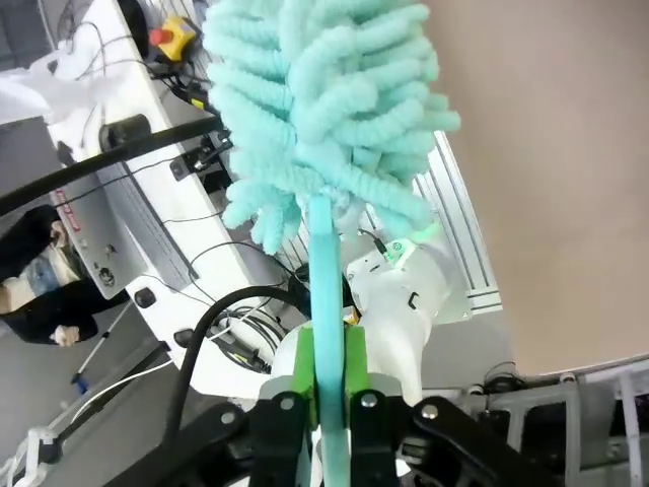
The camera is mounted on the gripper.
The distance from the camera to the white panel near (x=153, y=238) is 89.1 centimeters.
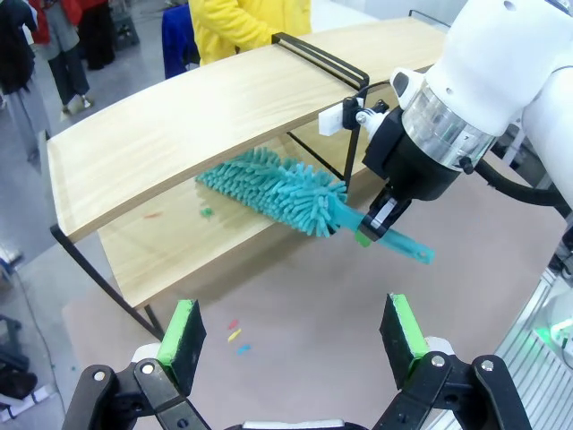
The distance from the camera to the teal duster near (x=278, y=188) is 43.9 centimeters.
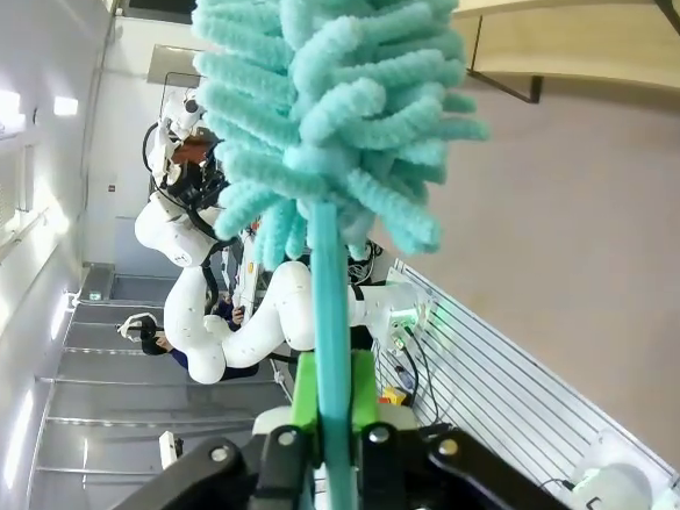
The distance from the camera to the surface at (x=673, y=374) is 41.7 centimeters.
